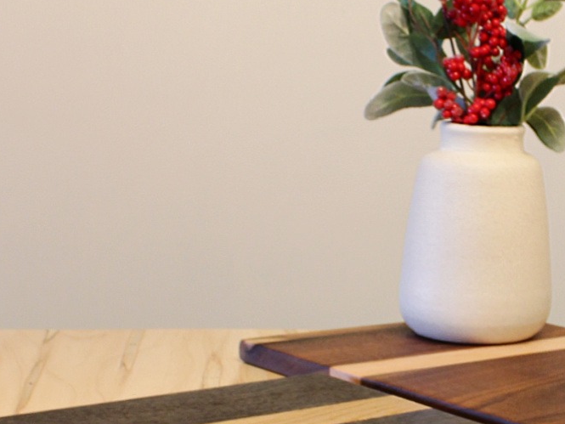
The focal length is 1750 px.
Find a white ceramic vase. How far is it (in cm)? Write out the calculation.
Pixel: (477, 240)
Edges: (472, 342), (483, 126)
Size in pixels = sqrt((483 - 472)^2 + (342 - 126)^2) = 216 px
True size ≈ 16.7 cm
Distance = focal length * true size / size in pixels = 1750 * 16.7 / 216 = 135.3 cm
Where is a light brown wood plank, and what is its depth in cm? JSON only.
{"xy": [466, 355], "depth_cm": 130.2}
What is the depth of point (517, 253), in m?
1.36
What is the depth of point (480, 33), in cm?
134.1
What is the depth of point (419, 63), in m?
1.38
